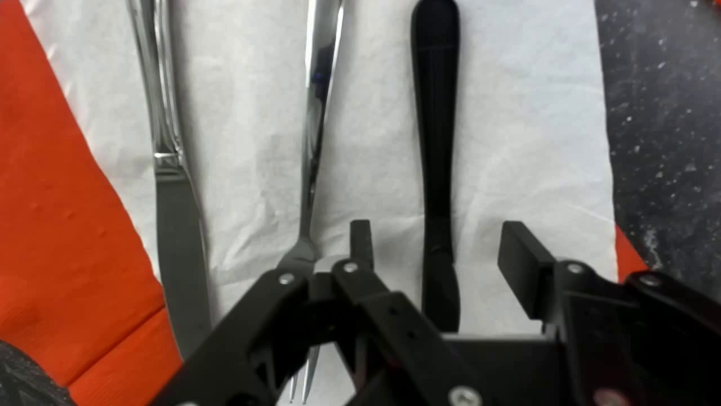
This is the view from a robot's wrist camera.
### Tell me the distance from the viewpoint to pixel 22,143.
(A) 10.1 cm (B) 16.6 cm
(B) 16.6 cm

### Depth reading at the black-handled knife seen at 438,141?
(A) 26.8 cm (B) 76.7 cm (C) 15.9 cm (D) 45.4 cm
(C) 15.9 cm

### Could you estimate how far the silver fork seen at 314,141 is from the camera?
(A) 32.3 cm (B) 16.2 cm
(B) 16.2 cm

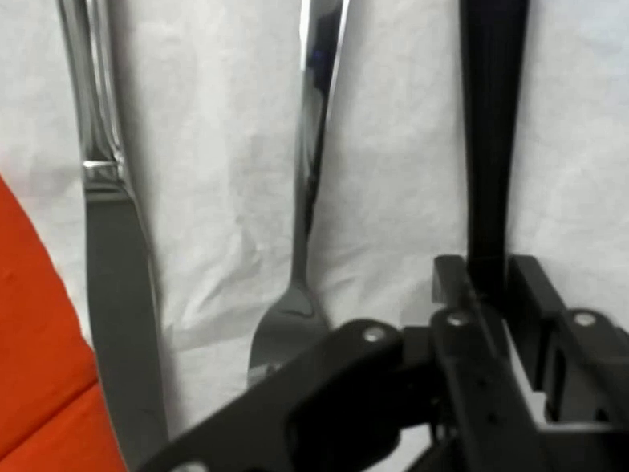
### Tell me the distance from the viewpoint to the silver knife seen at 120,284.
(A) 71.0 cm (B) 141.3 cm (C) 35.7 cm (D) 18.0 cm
(D) 18.0 cm

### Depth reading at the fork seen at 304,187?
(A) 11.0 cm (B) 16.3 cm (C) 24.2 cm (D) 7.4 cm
(B) 16.3 cm

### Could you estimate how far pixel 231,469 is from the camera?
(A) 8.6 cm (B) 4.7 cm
(A) 8.6 cm

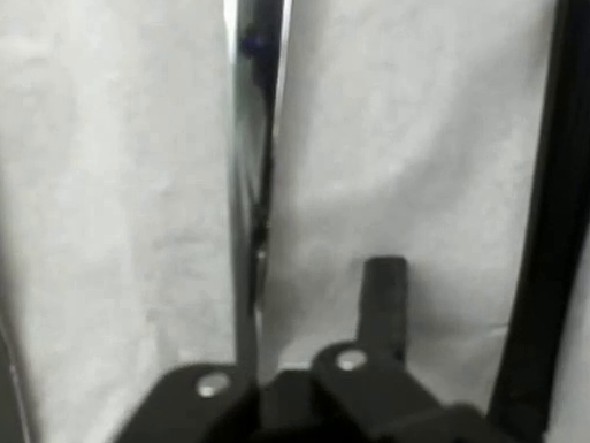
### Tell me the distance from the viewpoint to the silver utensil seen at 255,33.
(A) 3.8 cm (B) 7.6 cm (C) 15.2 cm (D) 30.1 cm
(C) 15.2 cm

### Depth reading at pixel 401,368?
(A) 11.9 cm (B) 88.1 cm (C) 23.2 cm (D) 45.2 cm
(A) 11.9 cm

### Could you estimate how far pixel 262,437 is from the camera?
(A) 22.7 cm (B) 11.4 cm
(B) 11.4 cm

